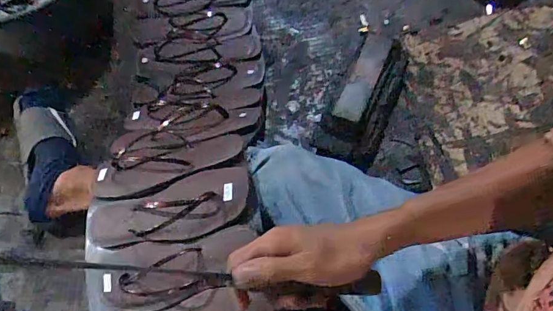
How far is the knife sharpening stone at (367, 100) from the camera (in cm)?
83.9
